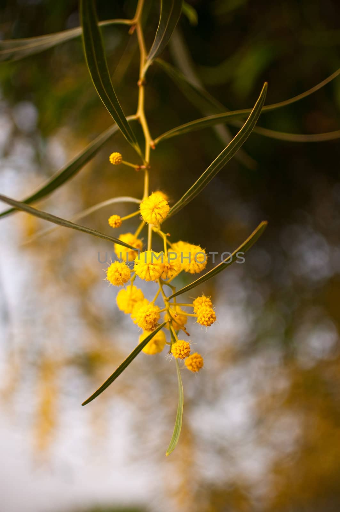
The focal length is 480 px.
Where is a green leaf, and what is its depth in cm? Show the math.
Location: (223, 155)
Edge pixels: (167, 217), (266, 82)
Size in pixels = √((266 - 167)² + (217 - 82)²) = 167 px
Physical size ≈ 5.9 cm
Depth = focal length · physical size / size in pixels = 480 · 5.9 / 167 = 17.0 cm
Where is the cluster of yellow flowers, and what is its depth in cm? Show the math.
Location: (161, 275)
Edge pixels: (120, 154), (190, 371)
Size in pixels = √((190 - 120)² + (371 - 154)²) = 228 px
Physical size ≈ 8.4 cm
Depth = focal length · physical size / size in pixels = 480 · 8.4 / 228 = 17.7 cm
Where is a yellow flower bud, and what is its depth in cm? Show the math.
Location: (190, 256)
Edge pixels: (174, 243), (203, 268)
Size in pixels = √((203 - 174)² + (268 - 243)²) = 38 px
Physical size ≈ 1.5 cm
Depth = focal length · physical size / size in pixels = 480 · 1.5 / 38 = 18.9 cm
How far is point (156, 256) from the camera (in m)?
0.165
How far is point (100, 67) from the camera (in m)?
0.177
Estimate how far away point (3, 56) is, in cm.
25.5
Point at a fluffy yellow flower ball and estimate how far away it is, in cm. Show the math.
Location: (154, 208)
Edge pixels: (149, 223), (161, 192)
Size in pixels = √((161 - 149)² + (223 - 192)²) = 33 px
Physical size ≈ 1.2 cm
Depth = focal length · physical size / size in pixels = 480 · 1.2 / 33 = 17.5 cm
